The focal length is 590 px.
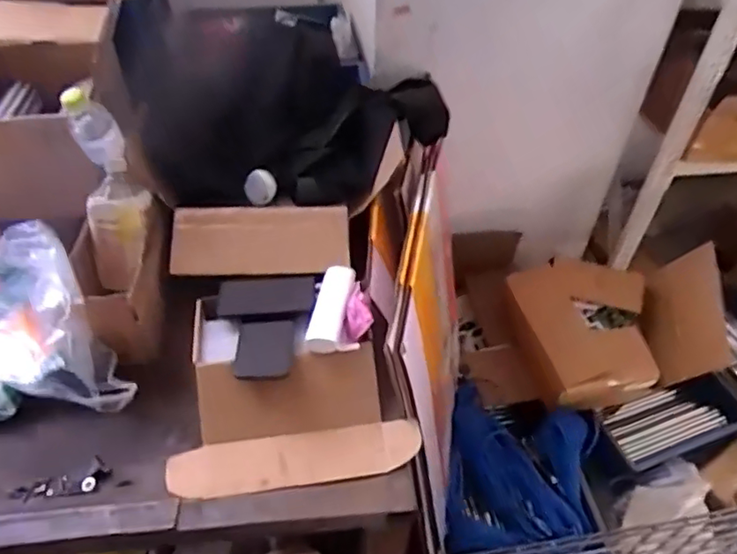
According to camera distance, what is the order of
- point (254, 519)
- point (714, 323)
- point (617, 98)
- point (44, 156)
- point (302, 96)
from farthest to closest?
point (617, 98)
point (714, 323)
point (302, 96)
point (44, 156)
point (254, 519)

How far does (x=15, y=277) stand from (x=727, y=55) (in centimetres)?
151.6

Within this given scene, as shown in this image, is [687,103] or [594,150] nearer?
[687,103]

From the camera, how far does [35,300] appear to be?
0.829 meters

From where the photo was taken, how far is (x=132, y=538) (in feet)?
2.488

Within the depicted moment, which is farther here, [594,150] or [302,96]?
[594,150]

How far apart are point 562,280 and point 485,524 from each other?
25.86 inches

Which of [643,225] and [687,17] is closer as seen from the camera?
[687,17]

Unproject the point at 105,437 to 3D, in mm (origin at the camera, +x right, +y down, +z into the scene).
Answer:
(-381, 233, 858)

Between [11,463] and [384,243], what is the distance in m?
0.646

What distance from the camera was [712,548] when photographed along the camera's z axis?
998 millimetres

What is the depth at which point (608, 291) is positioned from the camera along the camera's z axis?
5.251 ft

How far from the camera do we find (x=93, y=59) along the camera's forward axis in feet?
3.282

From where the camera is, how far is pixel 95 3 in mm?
1146

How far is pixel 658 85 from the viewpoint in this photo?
1610 mm

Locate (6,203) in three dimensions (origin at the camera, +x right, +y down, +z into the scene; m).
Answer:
(-0.619, -0.126, 1.014)

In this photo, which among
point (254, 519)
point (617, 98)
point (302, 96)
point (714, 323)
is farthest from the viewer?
point (617, 98)

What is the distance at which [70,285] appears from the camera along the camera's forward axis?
2.609 feet

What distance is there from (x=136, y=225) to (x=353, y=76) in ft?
2.056

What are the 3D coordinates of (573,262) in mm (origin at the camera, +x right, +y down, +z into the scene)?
(570, -40, 1649)

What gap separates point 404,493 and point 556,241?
1.358 m

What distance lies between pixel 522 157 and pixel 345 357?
4.058 feet

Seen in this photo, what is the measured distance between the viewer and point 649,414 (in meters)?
1.650
